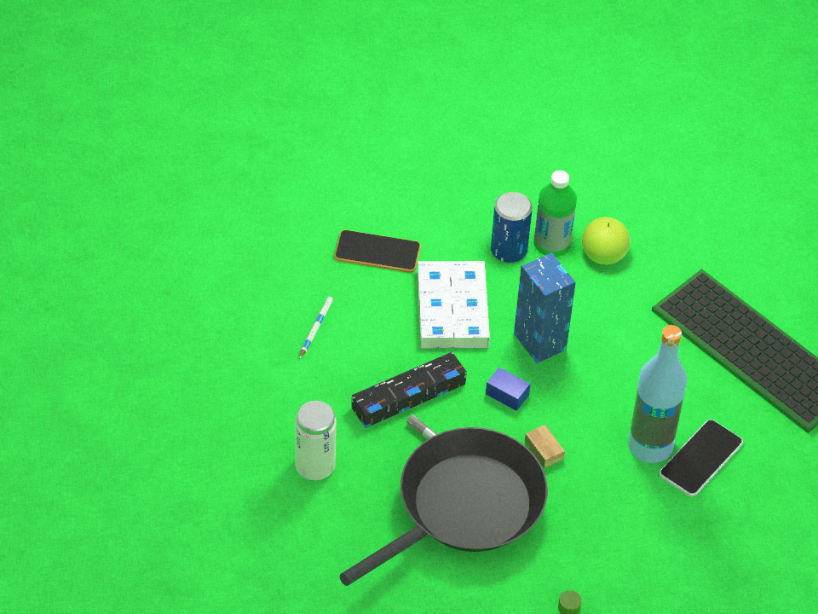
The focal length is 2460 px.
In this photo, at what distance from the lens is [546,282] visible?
13.414 ft

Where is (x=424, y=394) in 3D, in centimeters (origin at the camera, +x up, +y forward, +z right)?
(-14.7, 413.5, 2.6)

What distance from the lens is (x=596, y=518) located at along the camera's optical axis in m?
4.02

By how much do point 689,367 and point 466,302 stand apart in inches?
15.74

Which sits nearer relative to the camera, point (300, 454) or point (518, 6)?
point (300, 454)

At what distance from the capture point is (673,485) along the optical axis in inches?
159.89

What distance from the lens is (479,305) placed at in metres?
4.25

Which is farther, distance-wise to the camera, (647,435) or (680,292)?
(680,292)

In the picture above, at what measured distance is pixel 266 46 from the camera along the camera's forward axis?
467.0 centimetres

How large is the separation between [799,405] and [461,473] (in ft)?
1.94

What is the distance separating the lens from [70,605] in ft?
12.72

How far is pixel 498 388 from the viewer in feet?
13.57

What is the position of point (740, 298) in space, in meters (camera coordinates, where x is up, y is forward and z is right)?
(0.014, 4.303, 0.580)

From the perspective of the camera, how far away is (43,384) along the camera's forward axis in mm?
4149

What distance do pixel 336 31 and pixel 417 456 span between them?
3.377 ft

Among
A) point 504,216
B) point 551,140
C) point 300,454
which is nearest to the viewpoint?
point 300,454

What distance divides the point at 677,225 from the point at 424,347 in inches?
21.32

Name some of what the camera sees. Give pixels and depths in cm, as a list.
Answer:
- pan (466, 494): 403.4 cm
- bottle (555, 216): 428.1 cm
